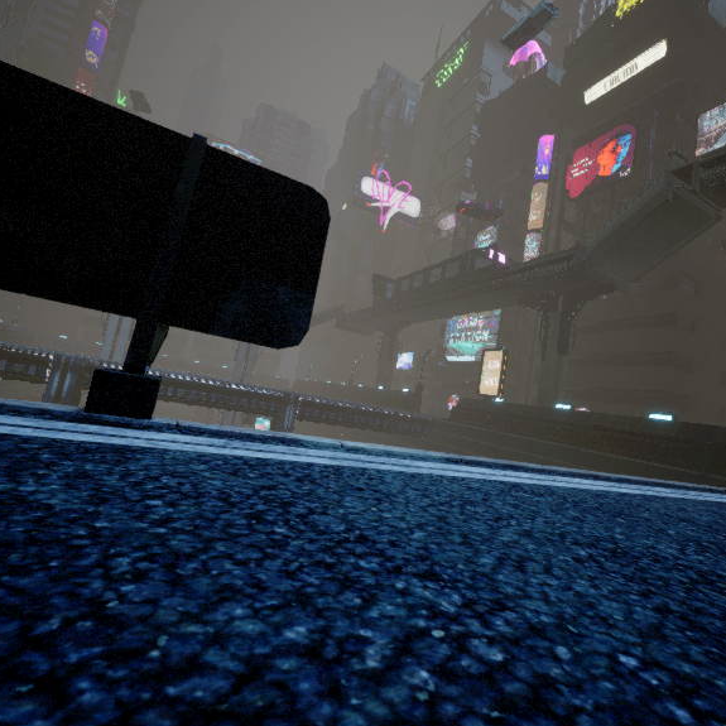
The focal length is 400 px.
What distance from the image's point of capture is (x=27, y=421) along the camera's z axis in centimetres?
213

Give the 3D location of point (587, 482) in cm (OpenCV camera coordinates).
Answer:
(214, 113, 383)

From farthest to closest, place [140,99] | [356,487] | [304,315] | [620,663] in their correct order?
1. [140,99]
2. [304,315]
3. [356,487]
4. [620,663]

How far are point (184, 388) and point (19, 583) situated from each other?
94.4ft

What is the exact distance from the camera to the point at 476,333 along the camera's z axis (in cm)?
4801

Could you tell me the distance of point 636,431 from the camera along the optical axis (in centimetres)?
2034

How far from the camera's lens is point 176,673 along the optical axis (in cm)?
57

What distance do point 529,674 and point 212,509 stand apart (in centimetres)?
93

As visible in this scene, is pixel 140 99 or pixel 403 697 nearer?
pixel 403 697

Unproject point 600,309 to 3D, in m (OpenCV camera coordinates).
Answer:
(20.58, -4.64, 34.41)

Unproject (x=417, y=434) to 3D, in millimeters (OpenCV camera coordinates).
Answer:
(4674, 6087, 34616)

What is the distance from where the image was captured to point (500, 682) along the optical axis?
664 mm

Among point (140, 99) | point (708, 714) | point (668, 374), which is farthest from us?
point (140, 99)

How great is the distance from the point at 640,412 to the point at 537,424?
10270 millimetres

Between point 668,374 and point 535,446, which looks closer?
point 535,446

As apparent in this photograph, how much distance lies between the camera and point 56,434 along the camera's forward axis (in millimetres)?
1919

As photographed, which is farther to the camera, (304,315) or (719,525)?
(304,315)

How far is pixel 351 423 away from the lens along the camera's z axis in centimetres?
3197

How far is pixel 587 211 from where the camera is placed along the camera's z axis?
1410 inches

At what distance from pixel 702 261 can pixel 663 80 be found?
1636 cm

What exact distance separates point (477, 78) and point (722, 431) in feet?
241

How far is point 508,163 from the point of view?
50525 millimetres

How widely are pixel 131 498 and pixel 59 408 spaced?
182cm
